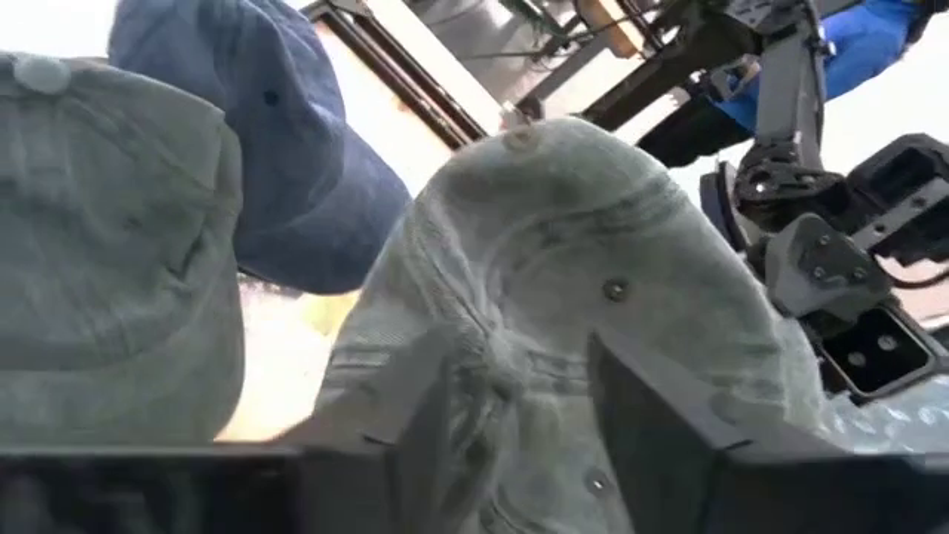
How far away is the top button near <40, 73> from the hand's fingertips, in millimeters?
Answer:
220 millimetres
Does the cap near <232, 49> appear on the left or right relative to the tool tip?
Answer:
left
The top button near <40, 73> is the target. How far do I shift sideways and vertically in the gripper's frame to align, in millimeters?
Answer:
182 millimetres left, then 64 millimetres up
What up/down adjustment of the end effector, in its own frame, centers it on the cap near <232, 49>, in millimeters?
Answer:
81 millimetres up
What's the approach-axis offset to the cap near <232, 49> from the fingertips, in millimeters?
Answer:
194 millimetres
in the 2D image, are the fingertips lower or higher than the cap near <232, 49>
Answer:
lower
